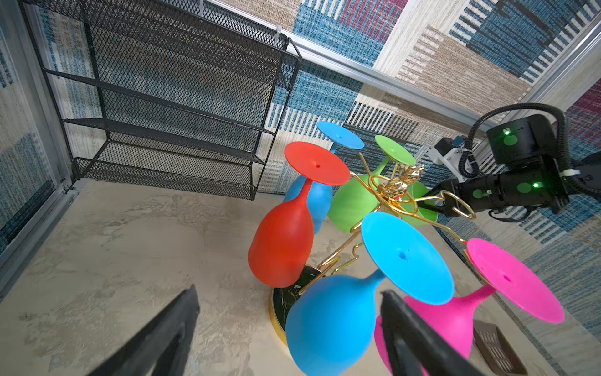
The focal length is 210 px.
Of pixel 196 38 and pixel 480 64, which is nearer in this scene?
pixel 196 38

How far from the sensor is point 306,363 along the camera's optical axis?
219 mm

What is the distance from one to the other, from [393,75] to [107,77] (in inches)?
24.96

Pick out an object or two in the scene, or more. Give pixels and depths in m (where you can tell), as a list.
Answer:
- gold wire wine glass rack (395,185)
- brown scoop (498,350): 0.502 m

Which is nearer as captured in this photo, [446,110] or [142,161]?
[142,161]

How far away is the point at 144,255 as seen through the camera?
39.7cm

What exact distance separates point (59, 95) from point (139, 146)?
6.03 inches

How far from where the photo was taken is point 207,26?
14.40 inches

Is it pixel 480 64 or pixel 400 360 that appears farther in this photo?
pixel 480 64

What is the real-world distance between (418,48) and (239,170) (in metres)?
0.521

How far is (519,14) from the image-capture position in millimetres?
496

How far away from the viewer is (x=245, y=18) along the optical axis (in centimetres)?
36.6

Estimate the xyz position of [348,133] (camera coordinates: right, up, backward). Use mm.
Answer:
(94, 71, -329)

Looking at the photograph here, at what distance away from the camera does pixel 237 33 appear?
37.6 centimetres

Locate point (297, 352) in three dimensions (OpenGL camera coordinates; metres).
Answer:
(0.009, -0.171, -0.225)

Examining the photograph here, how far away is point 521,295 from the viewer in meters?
0.179

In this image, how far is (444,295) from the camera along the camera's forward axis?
5.62 inches

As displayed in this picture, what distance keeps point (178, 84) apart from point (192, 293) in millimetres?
470
